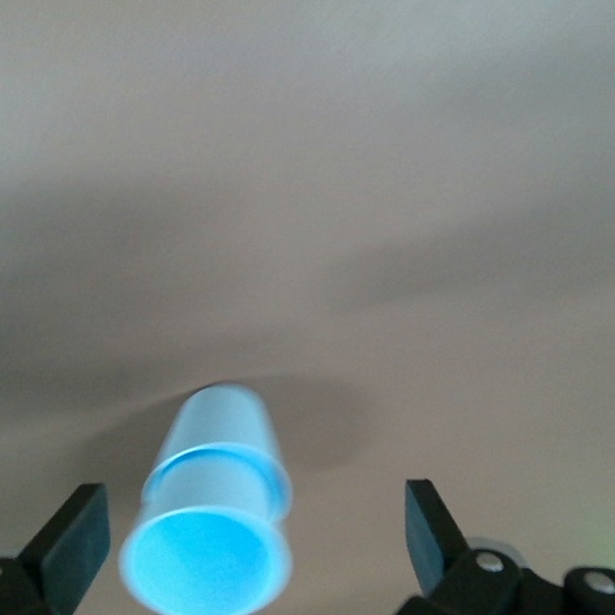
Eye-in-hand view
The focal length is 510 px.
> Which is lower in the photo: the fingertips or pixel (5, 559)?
pixel (5, 559)
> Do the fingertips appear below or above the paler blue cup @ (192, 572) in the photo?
above
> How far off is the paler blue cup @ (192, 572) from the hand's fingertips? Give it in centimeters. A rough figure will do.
11
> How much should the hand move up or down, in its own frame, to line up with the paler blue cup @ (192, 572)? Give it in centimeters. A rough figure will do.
8 down
